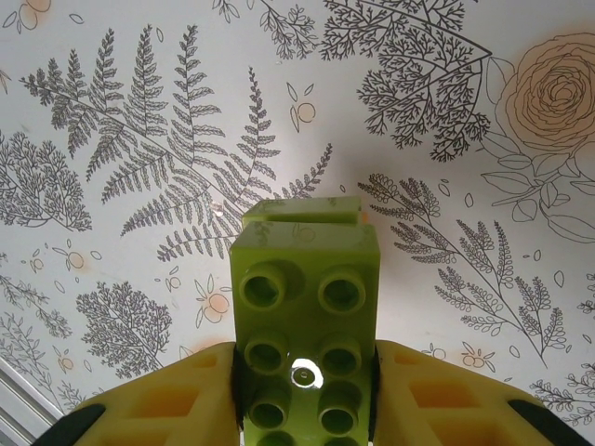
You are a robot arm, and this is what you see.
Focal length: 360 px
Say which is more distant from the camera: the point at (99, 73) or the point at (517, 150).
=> The point at (99, 73) is deeper.
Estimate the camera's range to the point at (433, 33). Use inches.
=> It's 5.0 in away.
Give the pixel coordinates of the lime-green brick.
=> (307, 297)
